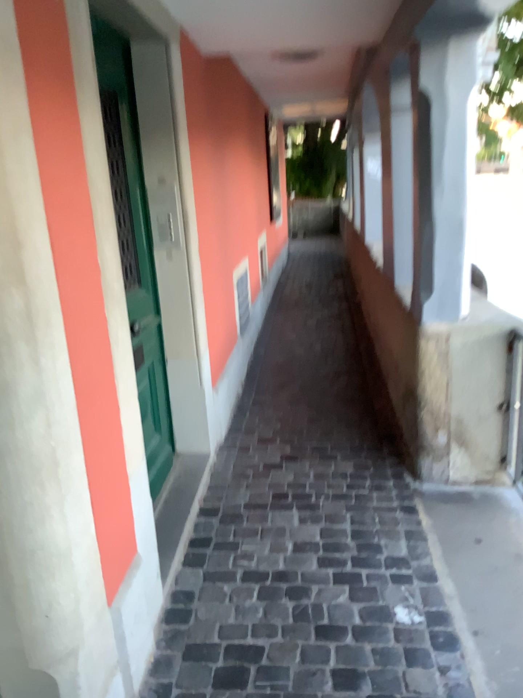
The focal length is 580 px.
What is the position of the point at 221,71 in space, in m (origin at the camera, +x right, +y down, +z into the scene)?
(-0.26, -1.74, 3.70)

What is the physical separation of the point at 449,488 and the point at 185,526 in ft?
3.95

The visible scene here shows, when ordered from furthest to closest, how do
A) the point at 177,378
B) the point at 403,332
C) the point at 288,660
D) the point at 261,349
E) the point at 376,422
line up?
the point at 261,349, the point at 376,422, the point at 403,332, the point at 177,378, the point at 288,660

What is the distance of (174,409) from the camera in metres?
2.75

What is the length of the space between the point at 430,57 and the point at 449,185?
483mm

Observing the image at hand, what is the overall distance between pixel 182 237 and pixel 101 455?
4.69 ft

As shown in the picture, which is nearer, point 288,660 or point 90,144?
point 90,144

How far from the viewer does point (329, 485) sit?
2.69 m

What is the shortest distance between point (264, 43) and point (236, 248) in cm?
150

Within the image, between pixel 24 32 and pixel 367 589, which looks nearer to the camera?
pixel 24 32

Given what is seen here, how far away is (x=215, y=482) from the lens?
2.76m

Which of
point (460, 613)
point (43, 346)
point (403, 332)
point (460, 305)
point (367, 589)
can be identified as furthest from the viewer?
point (403, 332)

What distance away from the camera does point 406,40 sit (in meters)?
2.22

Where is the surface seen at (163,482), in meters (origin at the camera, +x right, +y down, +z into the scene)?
(-0.43, 0.63, 2.57)

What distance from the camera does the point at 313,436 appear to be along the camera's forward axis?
3.21 meters

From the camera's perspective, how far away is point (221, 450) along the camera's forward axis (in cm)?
311

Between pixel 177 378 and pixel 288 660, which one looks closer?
pixel 288 660

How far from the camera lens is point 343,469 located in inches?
112

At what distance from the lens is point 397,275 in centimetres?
325

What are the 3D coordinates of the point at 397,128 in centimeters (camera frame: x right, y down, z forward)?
(75, -116, 315)

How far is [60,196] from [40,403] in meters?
0.46

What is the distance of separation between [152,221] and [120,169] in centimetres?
52

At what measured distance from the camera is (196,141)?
290cm
